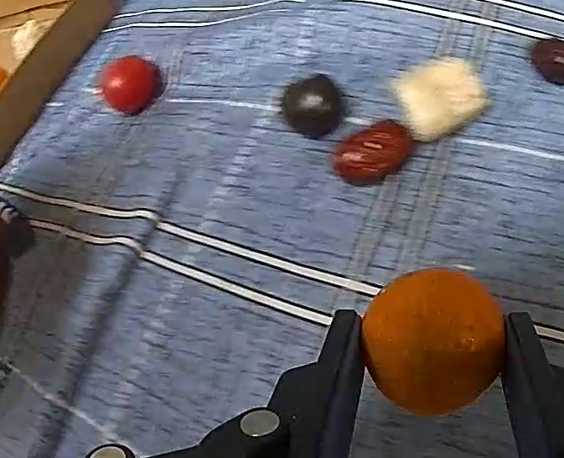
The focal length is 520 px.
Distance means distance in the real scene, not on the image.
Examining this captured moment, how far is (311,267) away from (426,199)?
0.049 metres

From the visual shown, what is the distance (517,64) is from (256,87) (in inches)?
4.90

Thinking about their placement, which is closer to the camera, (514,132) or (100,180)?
(514,132)

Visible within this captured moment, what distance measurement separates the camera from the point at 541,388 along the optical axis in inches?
3.19

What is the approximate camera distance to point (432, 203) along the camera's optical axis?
18.1 centimetres

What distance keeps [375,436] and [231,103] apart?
16.7 centimetres

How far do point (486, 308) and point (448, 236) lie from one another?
72 millimetres

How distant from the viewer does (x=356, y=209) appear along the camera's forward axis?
0.625ft

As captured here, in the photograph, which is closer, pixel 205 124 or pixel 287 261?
pixel 287 261

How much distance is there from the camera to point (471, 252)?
6.52 inches

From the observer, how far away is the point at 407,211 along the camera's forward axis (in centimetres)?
18.2

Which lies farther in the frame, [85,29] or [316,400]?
[85,29]

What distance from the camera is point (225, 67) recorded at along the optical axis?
26.2cm

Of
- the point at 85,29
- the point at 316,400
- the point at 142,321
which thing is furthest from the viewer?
the point at 85,29

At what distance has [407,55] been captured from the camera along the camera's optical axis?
0.225 meters

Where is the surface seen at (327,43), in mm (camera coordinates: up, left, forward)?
(92, -20, 244)

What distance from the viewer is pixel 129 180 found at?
24.2 centimetres

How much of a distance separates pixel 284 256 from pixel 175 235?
0.052 m

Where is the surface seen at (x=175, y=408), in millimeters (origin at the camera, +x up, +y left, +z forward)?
(-63, 41, 175)

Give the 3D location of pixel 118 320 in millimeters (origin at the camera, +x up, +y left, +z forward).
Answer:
(-37, 68, 202)

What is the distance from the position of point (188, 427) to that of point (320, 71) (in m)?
0.165

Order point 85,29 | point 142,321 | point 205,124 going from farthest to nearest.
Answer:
point 85,29 > point 205,124 > point 142,321

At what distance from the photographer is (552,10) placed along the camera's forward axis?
0.208 meters
